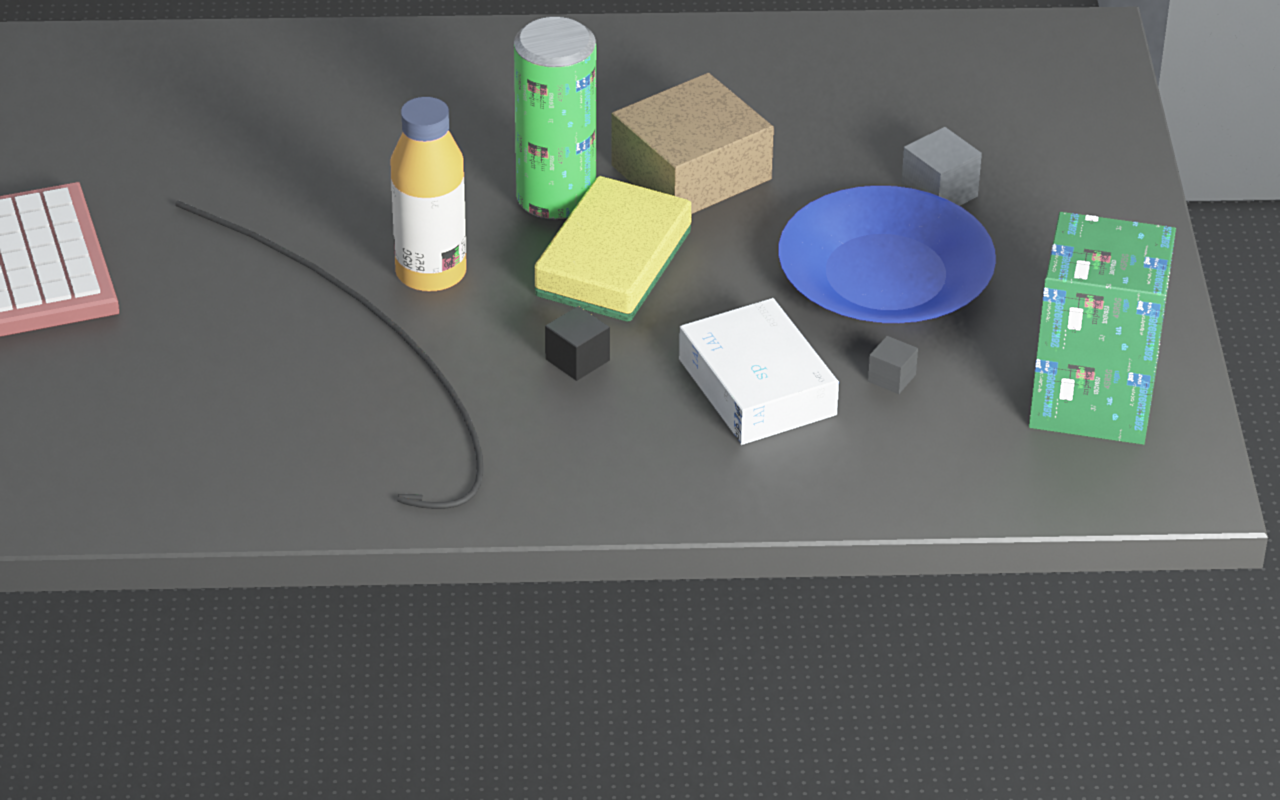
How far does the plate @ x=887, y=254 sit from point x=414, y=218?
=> about 1.0 ft
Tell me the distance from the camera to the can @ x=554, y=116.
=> about 7.7 ft
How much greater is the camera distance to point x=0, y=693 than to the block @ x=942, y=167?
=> about 1.8 ft
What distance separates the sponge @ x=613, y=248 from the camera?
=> about 7.7 ft
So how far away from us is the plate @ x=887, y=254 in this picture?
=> about 7.8 ft
